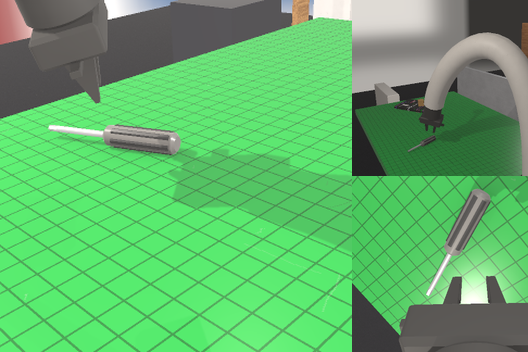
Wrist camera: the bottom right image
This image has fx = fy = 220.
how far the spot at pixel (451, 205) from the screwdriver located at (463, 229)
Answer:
3.5 centimetres or so.
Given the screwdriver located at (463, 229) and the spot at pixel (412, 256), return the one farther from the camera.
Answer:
I'd go with the spot at pixel (412, 256).
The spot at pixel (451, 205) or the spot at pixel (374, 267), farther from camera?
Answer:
The spot at pixel (374, 267), it's more distant.
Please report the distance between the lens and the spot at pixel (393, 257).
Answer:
About 28.9 centimetres from the camera.
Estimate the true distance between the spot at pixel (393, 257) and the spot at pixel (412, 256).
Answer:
Approximately 2.7 centimetres.
